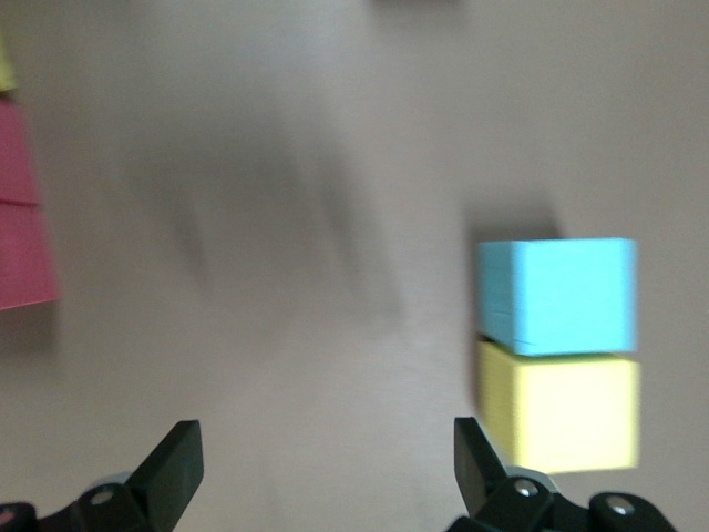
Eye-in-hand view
If grasping right here misses the blue block at (x=552, y=296), was the gripper too far to the right or left in the camera view? left
A hand reaching in from which edge of the photo is more likely to knock the yellow block at (x=562, y=415), left or right? right
Quick one, camera's view: which side of the blue block at (x=552, y=296) is farther from the gripper, left or right? right
